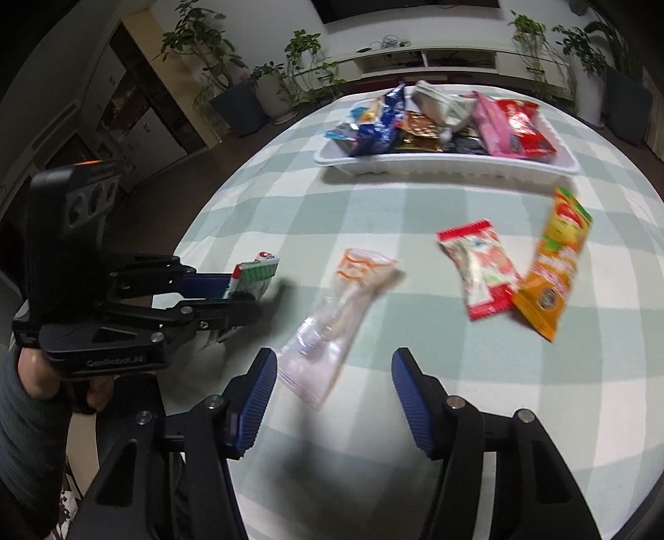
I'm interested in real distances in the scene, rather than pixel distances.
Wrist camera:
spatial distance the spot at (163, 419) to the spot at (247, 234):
20.6cm
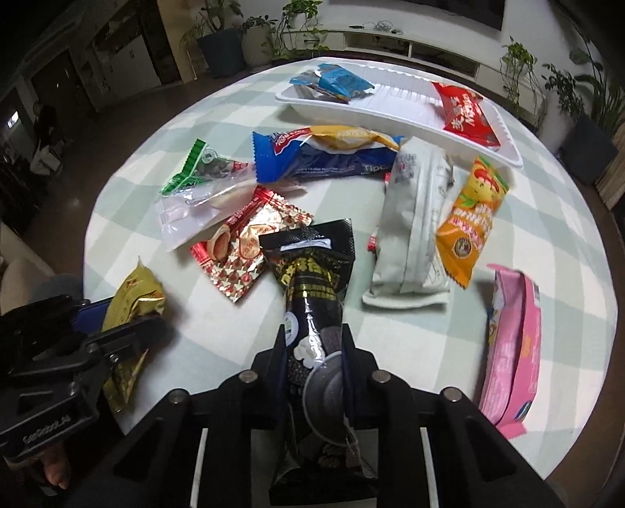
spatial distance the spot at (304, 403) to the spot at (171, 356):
9.2cm
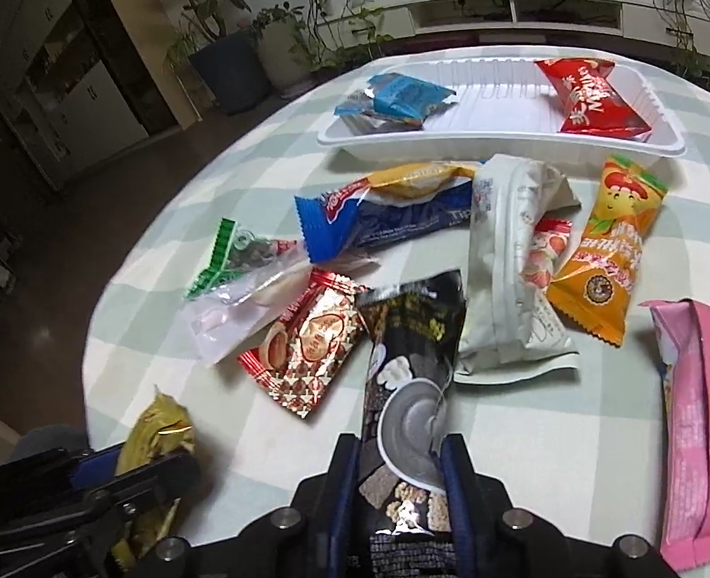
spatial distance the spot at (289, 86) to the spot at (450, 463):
238.2cm
